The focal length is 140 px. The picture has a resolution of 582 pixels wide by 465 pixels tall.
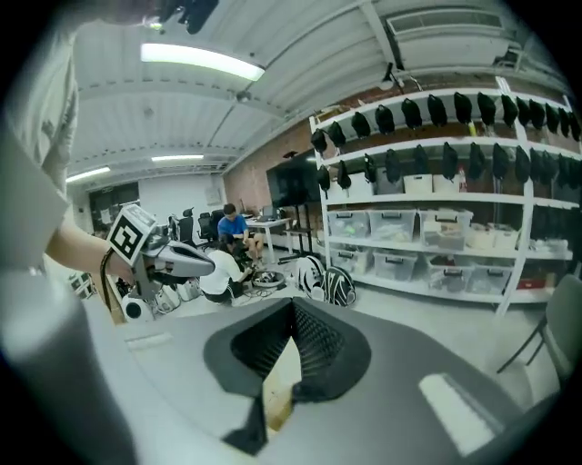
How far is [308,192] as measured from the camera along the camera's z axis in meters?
1.820

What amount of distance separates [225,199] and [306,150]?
4403 millimetres

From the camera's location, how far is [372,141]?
1396 millimetres

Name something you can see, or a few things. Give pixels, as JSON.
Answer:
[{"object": "bin", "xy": [280, 382]}]

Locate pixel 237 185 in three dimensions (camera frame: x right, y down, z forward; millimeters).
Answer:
(-1776, -1499, 4236)

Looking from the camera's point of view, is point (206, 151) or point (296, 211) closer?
point (296, 211)

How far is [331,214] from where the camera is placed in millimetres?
1442

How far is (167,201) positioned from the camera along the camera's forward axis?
12.573ft

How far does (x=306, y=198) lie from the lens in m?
1.885

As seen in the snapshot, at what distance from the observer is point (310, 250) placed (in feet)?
7.283

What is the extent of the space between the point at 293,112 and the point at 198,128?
1.947 meters

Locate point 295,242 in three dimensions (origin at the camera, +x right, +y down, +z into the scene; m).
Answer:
(0.069, 0.245, 2.820)

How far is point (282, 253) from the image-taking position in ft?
9.450

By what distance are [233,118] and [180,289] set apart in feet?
10.031

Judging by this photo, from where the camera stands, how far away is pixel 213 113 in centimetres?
181.3

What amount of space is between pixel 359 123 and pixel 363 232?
0.997 m

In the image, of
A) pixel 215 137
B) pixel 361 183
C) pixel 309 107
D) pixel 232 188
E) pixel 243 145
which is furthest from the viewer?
pixel 232 188

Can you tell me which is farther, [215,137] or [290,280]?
[215,137]
